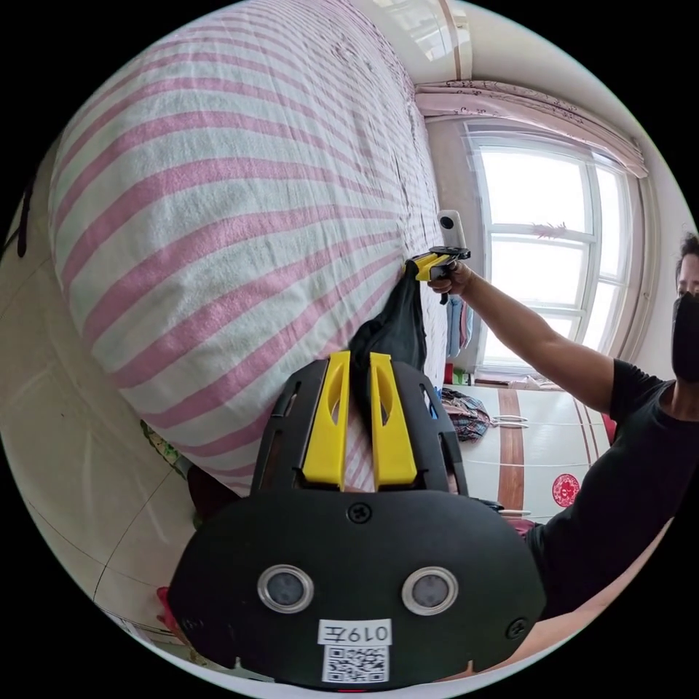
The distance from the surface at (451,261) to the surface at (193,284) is 41.8 cm.
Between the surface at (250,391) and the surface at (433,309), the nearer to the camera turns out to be the surface at (250,391).
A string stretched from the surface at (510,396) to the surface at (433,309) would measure 187.4 cm.
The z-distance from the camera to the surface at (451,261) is 35.8 cm.
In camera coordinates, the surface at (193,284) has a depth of 7.4 cm.
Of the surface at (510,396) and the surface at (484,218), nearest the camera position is the surface at (484,218).
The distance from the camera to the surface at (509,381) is 213.7 cm.
